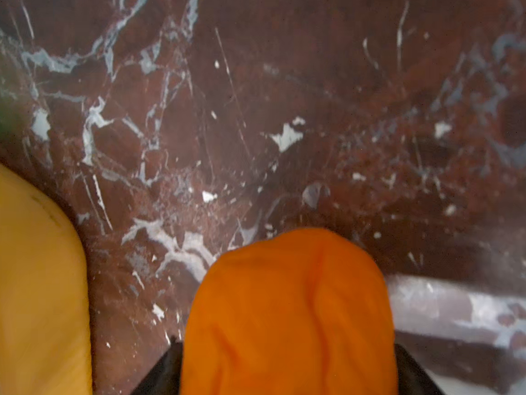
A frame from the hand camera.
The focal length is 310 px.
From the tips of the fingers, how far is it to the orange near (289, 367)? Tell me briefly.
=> approx 2.9 cm
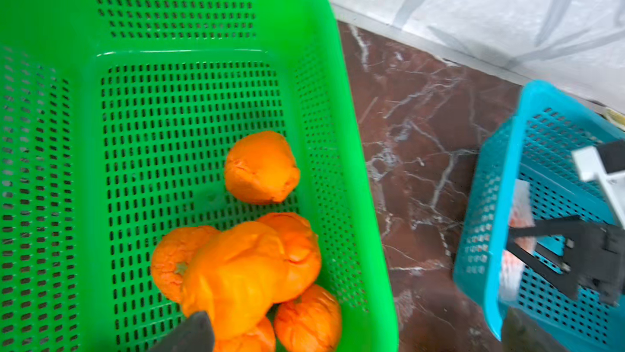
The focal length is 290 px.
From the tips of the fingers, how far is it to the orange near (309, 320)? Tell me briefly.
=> approx 16.9 cm
